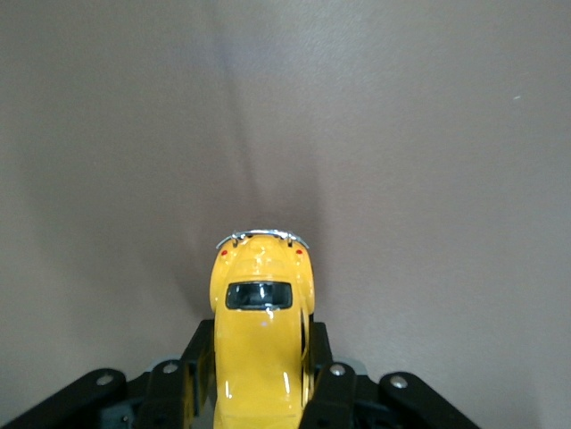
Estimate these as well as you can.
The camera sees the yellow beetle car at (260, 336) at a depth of 13.2 cm.
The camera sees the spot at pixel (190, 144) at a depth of 16.3 cm.
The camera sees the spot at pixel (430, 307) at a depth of 17.2 cm.
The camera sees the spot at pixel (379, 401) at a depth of 10.6 cm.
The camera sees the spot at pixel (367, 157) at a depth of 16.5 cm.
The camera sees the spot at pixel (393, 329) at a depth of 17.3 cm.
